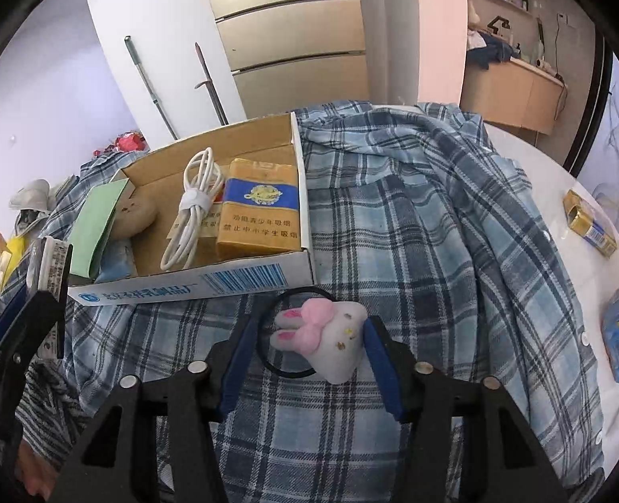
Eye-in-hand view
please estimate depth for pixel (139, 137)
Answer in centimetres.
224.0 cm

Does pixel (278, 307) sit beyond the 10 cm mark from the camera? Write 1 for yes and 0 for no.
1

From the camera, how far is pixel (387, 364)? Answer in centimetres.
8.2 cm

